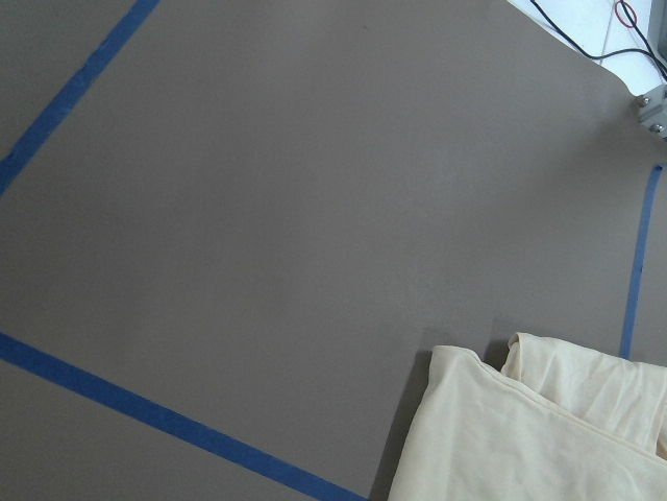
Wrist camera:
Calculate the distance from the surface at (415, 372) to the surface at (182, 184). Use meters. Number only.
0.170
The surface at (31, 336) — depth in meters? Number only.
0.219
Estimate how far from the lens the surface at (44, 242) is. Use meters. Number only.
0.231
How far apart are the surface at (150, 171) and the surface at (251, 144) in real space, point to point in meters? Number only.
0.059
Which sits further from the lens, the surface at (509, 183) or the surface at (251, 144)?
surface at (509, 183)
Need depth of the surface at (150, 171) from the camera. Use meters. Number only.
0.259
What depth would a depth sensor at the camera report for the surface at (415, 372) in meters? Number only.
0.286
